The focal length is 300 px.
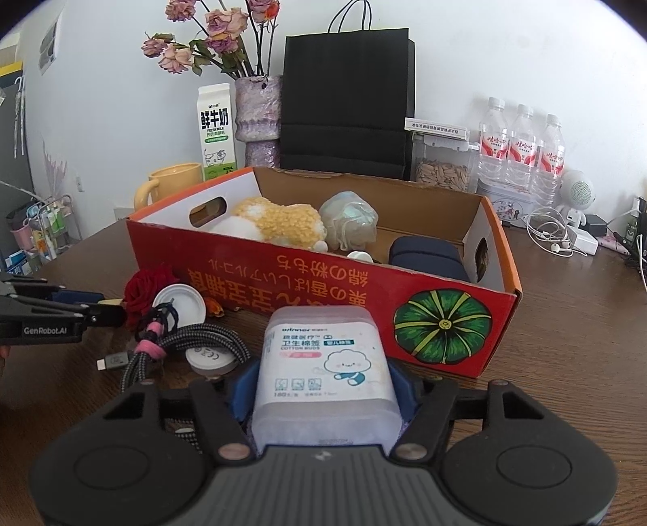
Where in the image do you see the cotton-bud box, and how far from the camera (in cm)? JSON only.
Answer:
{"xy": [326, 364], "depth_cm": 12.0}

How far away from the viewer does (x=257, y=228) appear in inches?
10.81

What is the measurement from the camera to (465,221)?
332 mm

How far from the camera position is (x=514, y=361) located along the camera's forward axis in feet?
0.627

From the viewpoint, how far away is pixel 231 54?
45.4cm

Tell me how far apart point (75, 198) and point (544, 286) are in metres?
1.964

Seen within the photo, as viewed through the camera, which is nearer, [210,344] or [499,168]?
[210,344]

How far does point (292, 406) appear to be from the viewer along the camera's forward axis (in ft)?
0.330

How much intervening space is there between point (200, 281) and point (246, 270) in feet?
0.181

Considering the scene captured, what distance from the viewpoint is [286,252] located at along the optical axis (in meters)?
0.180

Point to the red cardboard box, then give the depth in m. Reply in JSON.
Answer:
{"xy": [303, 279], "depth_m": 0.187}

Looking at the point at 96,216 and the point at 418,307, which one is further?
the point at 96,216

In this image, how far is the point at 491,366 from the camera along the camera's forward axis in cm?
18.9

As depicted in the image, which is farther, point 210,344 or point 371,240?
point 371,240

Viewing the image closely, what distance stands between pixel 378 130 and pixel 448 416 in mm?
514

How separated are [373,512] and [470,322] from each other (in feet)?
0.459

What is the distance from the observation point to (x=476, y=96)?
44.7 cm

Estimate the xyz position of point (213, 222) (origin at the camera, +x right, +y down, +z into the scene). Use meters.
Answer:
(-0.136, -0.085, 0.345)

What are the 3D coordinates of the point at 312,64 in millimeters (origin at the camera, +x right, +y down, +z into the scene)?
(-22, -428, 448)
